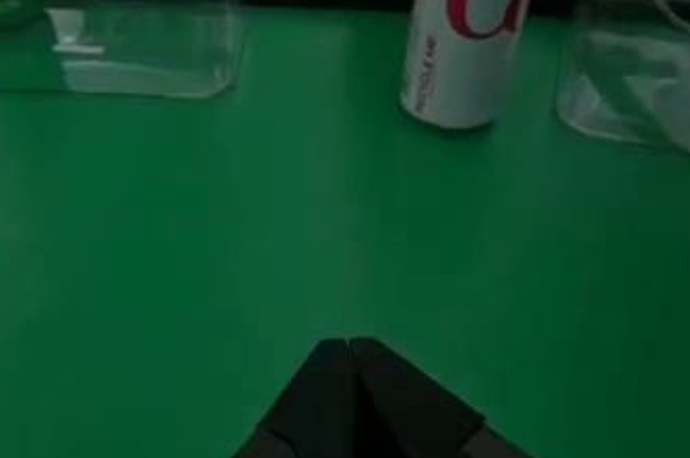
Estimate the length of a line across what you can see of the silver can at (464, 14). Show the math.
True size ≈ 6.3 cm
Edge pixels: (415, 2), (521, 28)
Apparent size = √((521 - 415)² + (28 - 2)²) = 109 px
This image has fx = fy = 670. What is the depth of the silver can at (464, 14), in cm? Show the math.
Depth = focal length × true size / apparent size = 670 × 6.3 / 109 = 38.7 cm
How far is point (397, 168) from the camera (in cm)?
41.5
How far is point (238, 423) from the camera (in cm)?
29.2
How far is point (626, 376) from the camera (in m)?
0.31
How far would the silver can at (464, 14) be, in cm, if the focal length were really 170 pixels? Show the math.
Depth = focal length × true size / apparent size = 170 × 6.3 / 109 = 9.8 cm
